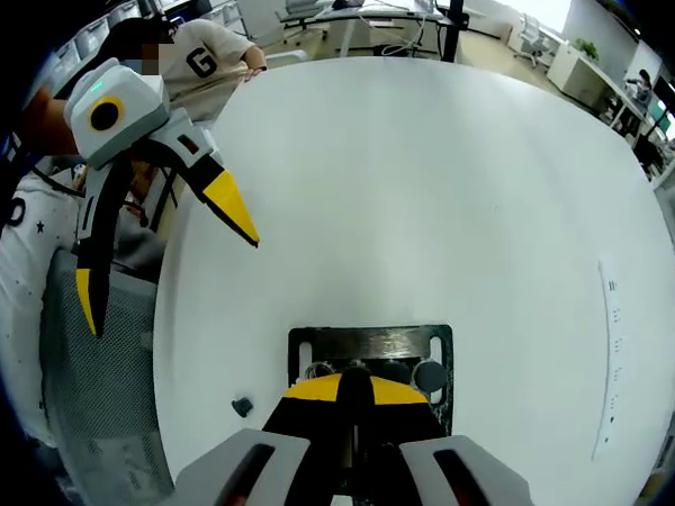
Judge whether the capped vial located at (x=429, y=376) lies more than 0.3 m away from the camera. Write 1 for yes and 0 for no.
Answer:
0
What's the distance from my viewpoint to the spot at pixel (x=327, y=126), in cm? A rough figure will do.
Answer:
Somewhere near 29 cm.
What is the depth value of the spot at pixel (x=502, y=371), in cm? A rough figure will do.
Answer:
16 cm from the camera.
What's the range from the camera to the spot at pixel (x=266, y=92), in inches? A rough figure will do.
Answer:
Looks like 14 in.
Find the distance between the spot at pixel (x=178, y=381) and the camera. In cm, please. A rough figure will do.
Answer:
Roughly 19 cm from the viewpoint.
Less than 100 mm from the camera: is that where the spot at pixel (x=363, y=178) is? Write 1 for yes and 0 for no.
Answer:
0
